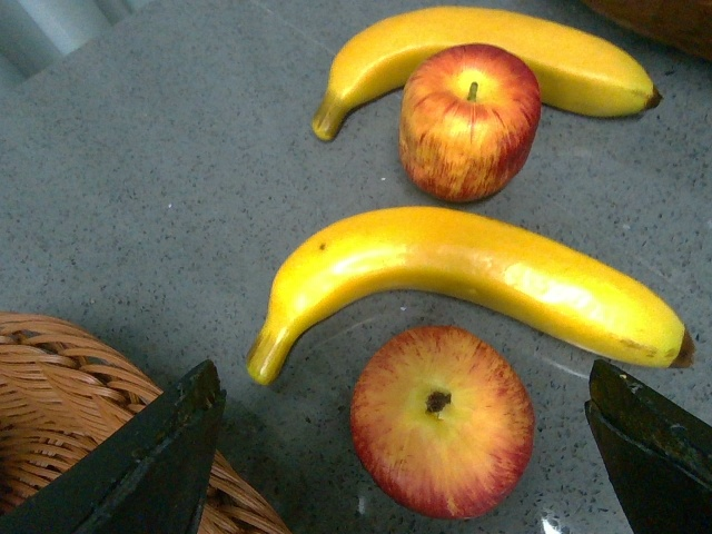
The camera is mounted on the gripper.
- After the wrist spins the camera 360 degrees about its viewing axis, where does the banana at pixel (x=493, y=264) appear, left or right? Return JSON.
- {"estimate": "right"}
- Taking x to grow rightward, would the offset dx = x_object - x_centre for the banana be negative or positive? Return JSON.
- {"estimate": "positive"}
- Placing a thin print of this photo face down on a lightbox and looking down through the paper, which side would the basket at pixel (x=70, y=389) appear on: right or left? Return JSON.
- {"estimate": "right"}
